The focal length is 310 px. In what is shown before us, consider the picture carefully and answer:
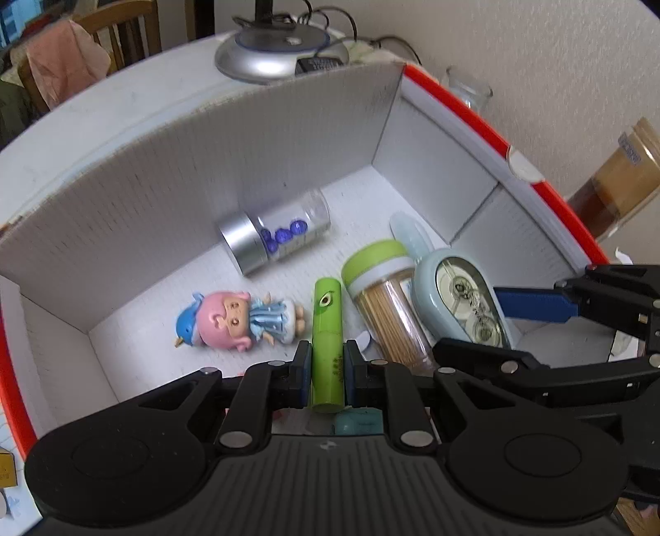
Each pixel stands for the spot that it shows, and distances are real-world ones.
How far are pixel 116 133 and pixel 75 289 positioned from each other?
0.21 metres

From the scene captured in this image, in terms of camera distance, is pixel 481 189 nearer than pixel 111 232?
No

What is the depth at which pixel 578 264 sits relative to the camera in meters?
0.14

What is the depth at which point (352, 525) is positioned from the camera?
0.04 meters

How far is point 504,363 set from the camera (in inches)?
4.07

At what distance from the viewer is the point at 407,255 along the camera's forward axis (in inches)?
7.10

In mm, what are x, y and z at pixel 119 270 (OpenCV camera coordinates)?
(-123, -3, 154)

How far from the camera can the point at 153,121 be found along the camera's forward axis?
26.0 cm

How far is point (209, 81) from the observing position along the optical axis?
0.30 m

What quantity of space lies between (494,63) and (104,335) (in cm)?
55.0

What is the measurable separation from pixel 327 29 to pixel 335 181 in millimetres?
355

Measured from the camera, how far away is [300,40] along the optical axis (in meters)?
0.31

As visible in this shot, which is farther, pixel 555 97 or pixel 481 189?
pixel 555 97

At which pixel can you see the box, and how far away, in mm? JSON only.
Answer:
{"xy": [207, 165], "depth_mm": 148}

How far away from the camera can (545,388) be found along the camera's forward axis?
79mm

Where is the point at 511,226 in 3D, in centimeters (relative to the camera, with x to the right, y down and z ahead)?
(12.2, -3.2, 17.7)

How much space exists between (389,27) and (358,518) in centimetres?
59.6

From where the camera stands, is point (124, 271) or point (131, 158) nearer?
point (131, 158)
